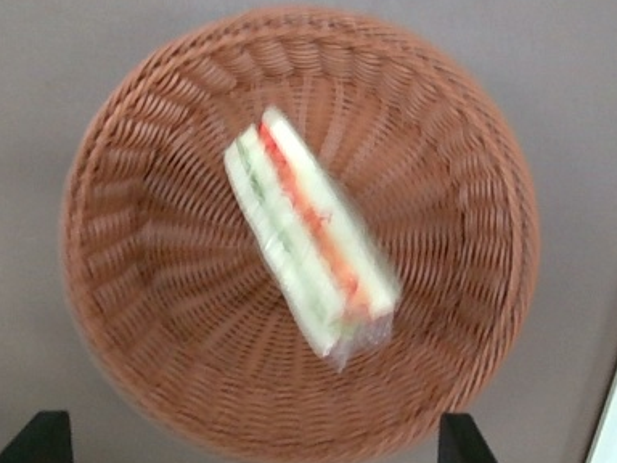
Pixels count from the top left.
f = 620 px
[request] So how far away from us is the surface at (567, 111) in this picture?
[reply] 41.3 centimetres.
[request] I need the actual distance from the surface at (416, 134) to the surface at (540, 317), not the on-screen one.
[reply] 16.3 centimetres.
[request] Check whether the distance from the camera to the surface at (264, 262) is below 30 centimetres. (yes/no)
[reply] No.
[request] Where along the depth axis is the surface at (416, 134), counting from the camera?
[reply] 40.3 centimetres.
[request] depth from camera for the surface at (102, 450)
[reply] 48.0 centimetres.
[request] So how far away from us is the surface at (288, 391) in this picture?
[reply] 45.0 centimetres.
